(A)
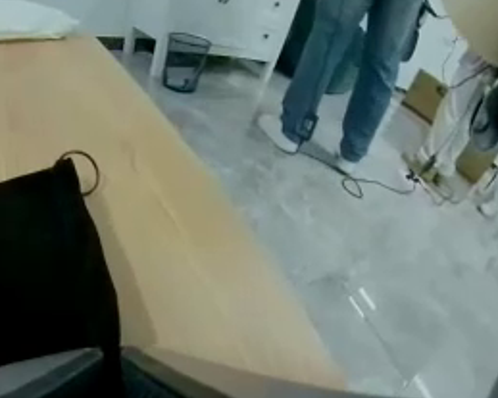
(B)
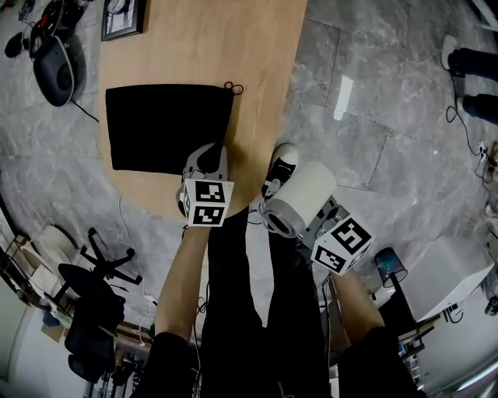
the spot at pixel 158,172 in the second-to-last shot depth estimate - 218 mm.
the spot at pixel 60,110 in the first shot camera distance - 228 mm.
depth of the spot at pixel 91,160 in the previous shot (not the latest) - 196 mm.
